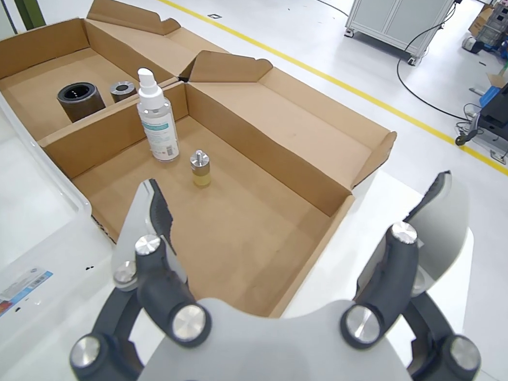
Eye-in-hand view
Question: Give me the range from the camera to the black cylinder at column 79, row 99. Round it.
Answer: 31 cm

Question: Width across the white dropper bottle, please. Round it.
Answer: 4 cm

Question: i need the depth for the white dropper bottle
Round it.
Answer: 29 cm

